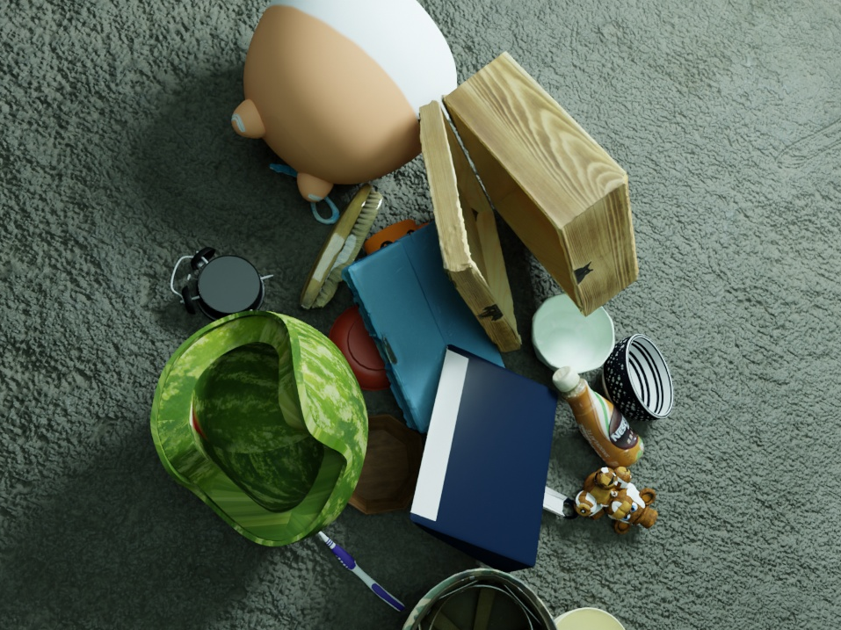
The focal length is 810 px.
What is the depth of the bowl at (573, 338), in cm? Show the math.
Edges: (531, 333), (615, 333)
Physical size across the view ≈ 11.6 cm
Apparent size = 615 − 531 = 84 px
Distance from the camera = focal length × physical size ÷ apparent size = 810 × 11.6 ÷ 84 = 111.9 cm
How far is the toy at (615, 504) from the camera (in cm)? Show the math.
Edges: (574, 499), (655, 499)
Physical size across the view ≈ 11.0 cm
Apparent size = 655 − 574 = 81 px
Distance from the camera = focal length × physical size ÷ apparent size = 810 × 11.0 ÷ 81 = 110.0 cm
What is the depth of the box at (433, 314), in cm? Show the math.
Edges: (345, 271), (427, 431)
Physical size across the view ≈ 23.0 cm
Apparent size = √((427 − 345)² + (431 − 271)²) = 180 px
Distance from the camera = focal length × physical size ÷ apparent size = 810 × 23.0 ÷ 180 = 103.5 cm
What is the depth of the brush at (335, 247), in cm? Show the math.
Edges: (375, 188), (306, 309)
Physical size across the view ≈ 18.7 cm
Apparent size = √((375 − 306)² + (309 − 188)²) = 139 px
Distance from the camera = focal length × physical size ÷ apparent size = 810 × 18.7 ÷ 139 = 109.0 cm
